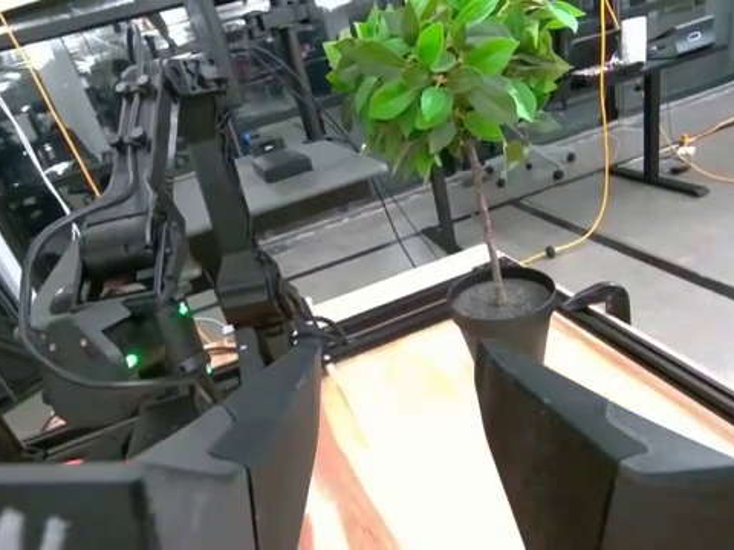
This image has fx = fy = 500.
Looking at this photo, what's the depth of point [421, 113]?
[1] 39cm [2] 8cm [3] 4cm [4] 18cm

1

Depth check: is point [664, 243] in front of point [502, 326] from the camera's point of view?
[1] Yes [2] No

2

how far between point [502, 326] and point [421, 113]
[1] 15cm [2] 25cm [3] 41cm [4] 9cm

2

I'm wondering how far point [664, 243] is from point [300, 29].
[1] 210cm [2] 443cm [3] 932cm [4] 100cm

1

